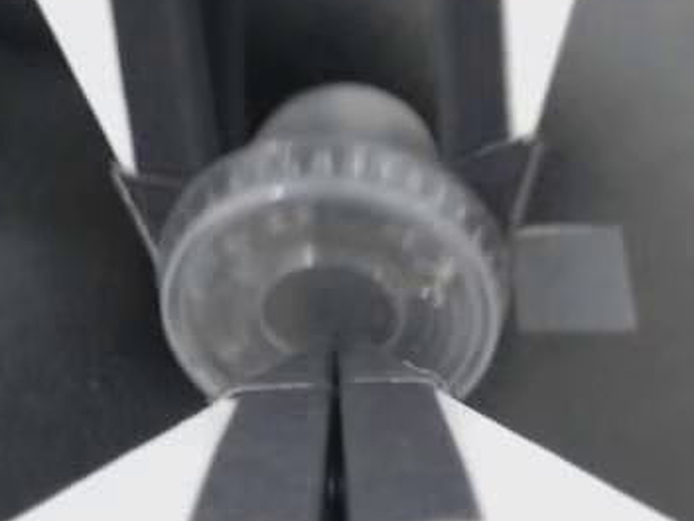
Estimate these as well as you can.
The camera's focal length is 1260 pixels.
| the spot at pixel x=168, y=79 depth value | 5.8 in. |
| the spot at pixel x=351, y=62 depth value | 8.0 in. |
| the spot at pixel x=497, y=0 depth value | 5.5 in. |
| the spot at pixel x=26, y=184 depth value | 7.3 in. |
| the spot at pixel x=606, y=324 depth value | 7.4 in. |
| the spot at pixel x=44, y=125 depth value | 7.5 in. |
